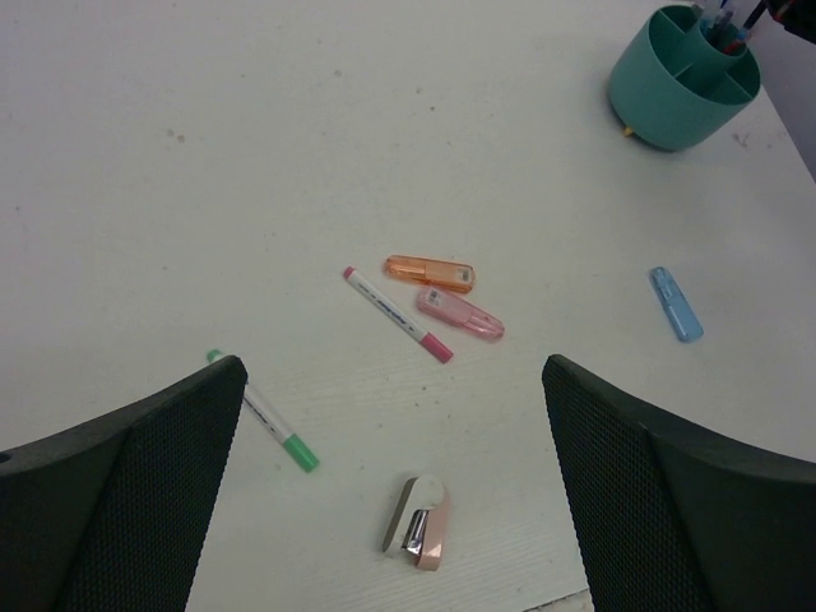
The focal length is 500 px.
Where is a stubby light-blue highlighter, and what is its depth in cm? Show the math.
Position in the image: (673, 301)
Edges: (653, 268), (694, 340)
Apparent span = √((694 − 653)² + (340 − 268)²) = 83 px
Actual span ≈ 8.6 cm
Depth = focal length × actual span ÷ apparent span = 500 × 8.6 ÷ 83 = 51.8 cm
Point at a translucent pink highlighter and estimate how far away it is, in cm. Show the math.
Position in the image: (460, 315)
Edges: (417, 295), (504, 332)
Apparent span = √((504 − 417)² + (332 − 295)²) = 95 px
Actual span ≈ 8.7 cm
Depth = focal length × actual span ÷ apparent span = 500 × 8.7 ÷ 95 = 45.8 cm
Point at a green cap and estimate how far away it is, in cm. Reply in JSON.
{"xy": [301, 453], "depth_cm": 38.2}
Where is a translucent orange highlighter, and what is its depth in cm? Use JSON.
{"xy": [429, 272], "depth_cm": 46.0}
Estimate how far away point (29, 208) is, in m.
0.40
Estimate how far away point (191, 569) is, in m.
0.12
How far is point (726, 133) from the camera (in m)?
0.66
